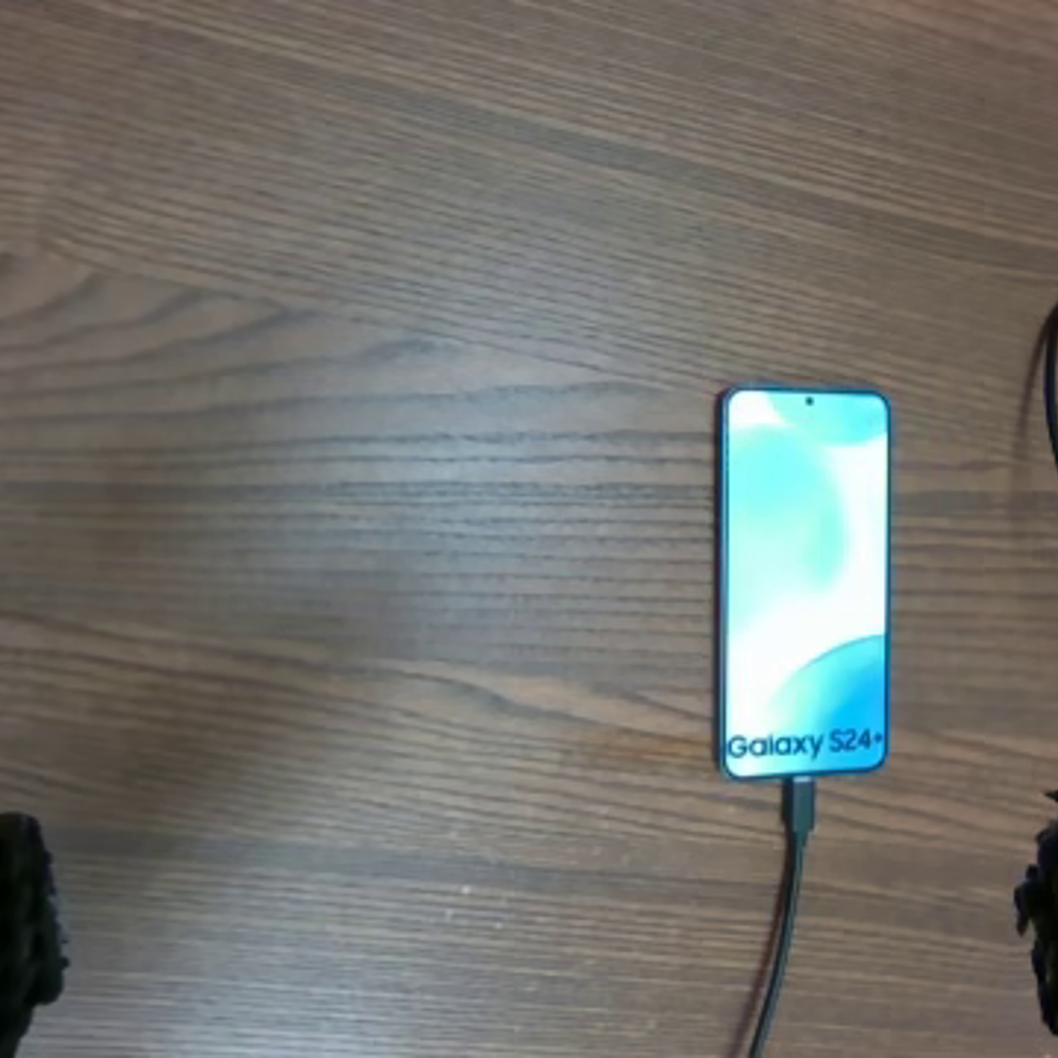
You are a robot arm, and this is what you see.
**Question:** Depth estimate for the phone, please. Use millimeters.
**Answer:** 387

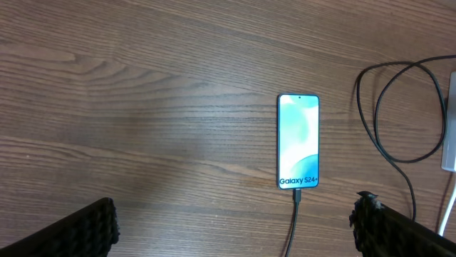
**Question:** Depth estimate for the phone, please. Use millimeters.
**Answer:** 387

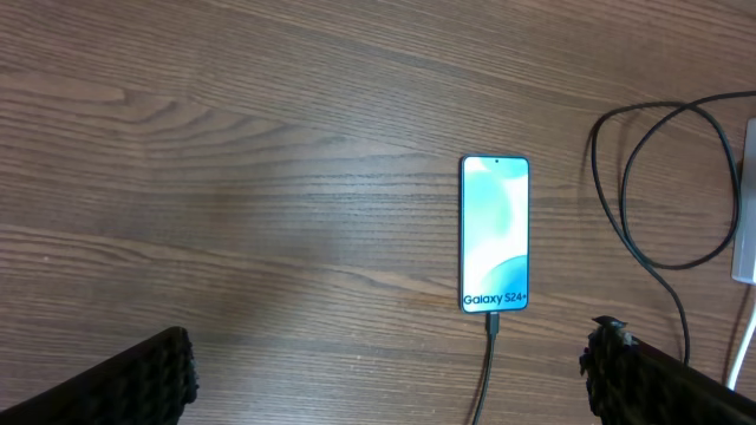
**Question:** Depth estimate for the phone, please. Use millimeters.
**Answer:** 387

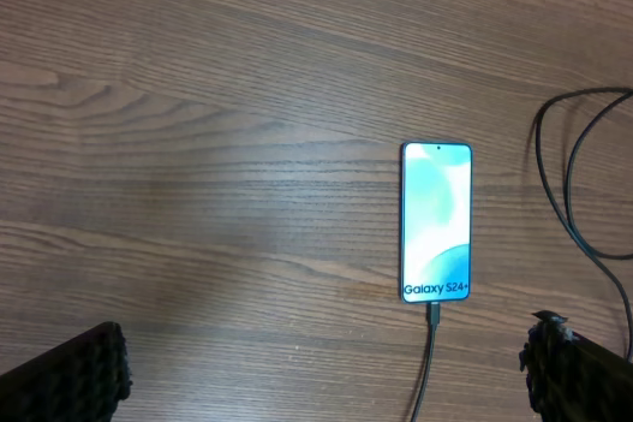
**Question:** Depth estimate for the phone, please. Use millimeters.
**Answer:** 386

